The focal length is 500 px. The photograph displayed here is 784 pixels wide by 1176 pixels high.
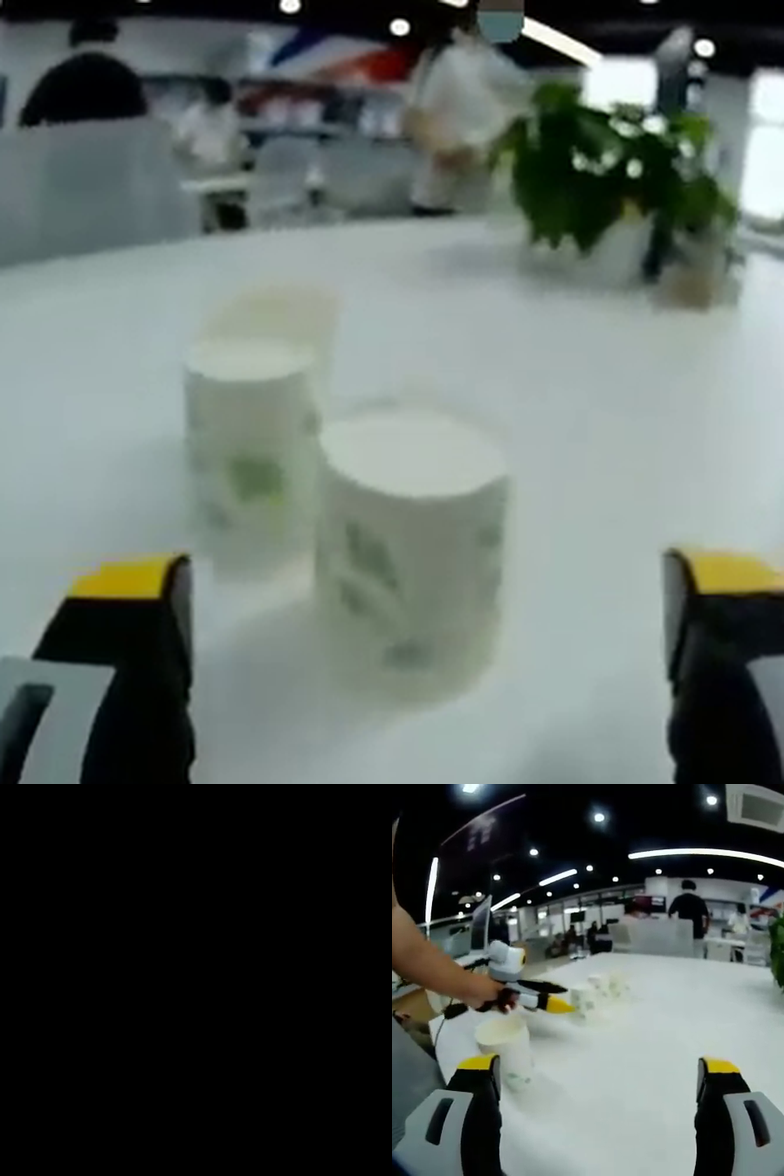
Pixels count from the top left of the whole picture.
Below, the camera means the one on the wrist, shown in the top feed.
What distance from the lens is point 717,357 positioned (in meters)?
0.441

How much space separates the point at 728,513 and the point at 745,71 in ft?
18.895

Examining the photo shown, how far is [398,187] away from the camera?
2944 mm

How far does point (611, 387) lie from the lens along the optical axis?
0.367m

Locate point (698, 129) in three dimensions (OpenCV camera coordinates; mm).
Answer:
(435, -363, 537)

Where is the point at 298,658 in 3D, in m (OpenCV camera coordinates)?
(-0.033, 0.094, 0.156)

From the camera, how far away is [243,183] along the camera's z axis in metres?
2.513

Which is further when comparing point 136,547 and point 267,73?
point 267,73

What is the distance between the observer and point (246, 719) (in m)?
0.130

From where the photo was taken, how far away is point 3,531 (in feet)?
0.595

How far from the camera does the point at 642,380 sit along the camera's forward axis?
0.380 meters

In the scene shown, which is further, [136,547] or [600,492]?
[600,492]

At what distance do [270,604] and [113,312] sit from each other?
0.427 m

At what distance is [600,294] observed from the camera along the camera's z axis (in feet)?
2.114

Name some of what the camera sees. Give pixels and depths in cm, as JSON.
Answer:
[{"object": "inverted paper cup", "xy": [412, 547], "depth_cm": 11.9}]

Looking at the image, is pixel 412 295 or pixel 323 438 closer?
pixel 323 438

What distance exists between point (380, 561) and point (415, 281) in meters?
0.545

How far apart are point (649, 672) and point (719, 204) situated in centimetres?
65.6
